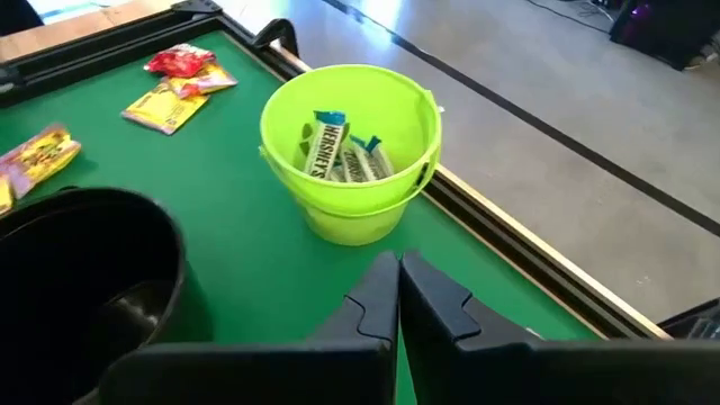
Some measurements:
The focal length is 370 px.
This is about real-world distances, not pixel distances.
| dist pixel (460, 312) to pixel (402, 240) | 11.9 inches |
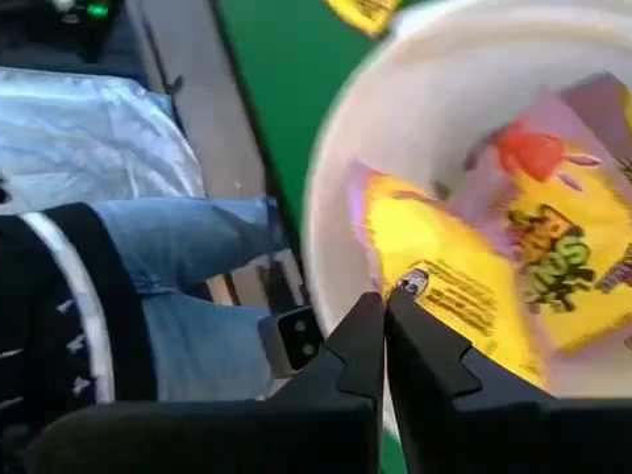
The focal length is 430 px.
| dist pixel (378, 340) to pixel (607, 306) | 4.2 inches |
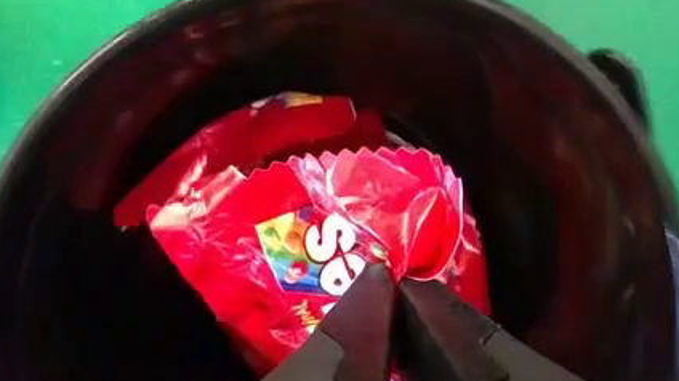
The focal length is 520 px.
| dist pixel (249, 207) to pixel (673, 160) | 7.5 inches |
